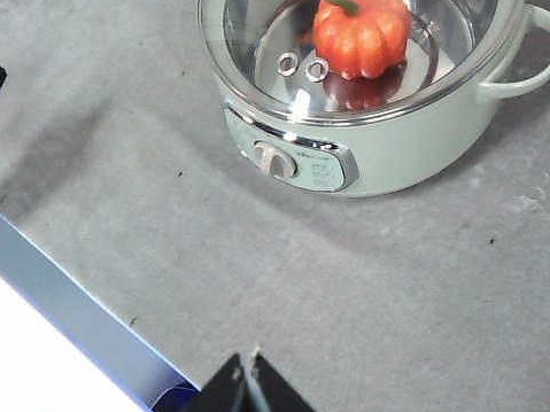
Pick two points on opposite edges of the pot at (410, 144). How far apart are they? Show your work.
True size ≈ 21.2 cm
Opposite edges: (221, 95), (519, 95)
Apparent size = 519 - 221 = 298 px
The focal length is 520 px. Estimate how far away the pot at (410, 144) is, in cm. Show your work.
Depth = focal length · true size / apparent size = 520 · 21.2 / 298 = 37.0 cm
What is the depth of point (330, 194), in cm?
45.6
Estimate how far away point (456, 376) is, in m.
0.414
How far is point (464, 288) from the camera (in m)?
0.433
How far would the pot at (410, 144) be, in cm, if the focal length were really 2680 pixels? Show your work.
Depth = focal length · true size / apparent size = 2680 · 21.2 / 298 = 190.7 cm
